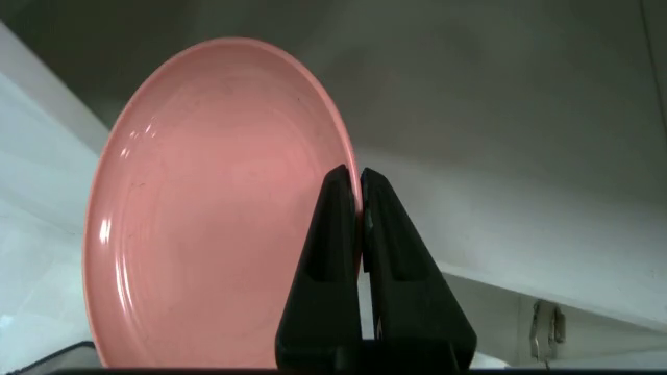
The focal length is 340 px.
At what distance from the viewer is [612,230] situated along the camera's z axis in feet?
0.71

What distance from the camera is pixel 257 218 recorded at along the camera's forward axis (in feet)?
0.50

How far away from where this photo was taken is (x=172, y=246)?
0.17m

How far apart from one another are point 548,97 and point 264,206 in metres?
0.25

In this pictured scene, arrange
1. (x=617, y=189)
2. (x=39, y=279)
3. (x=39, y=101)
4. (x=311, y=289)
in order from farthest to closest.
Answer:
(x=39, y=279) > (x=617, y=189) > (x=39, y=101) > (x=311, y=289)

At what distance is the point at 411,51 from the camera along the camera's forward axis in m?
0.31

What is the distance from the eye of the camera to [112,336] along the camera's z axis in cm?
17.1

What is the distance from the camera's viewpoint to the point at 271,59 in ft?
0.44

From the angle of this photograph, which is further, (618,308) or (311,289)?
(618,308)

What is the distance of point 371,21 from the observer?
0.34m

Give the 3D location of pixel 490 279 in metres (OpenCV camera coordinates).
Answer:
(0.103, 0.057, 0.220)

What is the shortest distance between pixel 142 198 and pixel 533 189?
0.25 m

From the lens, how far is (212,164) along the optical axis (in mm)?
166

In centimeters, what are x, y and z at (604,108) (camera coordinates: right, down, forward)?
(21.0, -6.5, 25.7)

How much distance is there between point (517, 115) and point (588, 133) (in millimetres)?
51

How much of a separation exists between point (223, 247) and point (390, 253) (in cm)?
10.0

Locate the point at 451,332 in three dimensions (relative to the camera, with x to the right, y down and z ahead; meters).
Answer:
(0.024, 0.028, 0.067)

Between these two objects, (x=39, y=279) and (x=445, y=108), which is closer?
(x=445, y=108)

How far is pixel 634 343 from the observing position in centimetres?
23.5

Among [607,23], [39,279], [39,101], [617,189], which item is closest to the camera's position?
[39,101]

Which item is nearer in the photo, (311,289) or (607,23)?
(311,289)

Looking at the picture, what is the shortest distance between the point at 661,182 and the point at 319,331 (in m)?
0.28
